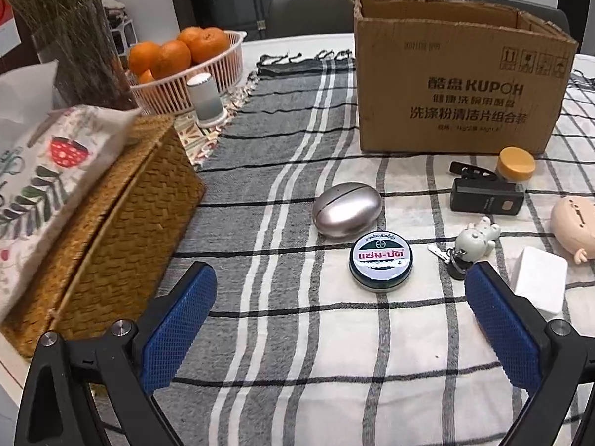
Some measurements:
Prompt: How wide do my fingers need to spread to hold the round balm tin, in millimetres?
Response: 49 millimetres

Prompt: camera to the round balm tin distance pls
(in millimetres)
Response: 220 millimetres

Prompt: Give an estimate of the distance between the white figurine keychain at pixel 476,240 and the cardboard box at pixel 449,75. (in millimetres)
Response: 150 millimetres

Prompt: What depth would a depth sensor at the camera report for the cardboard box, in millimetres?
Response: 257 millimetres

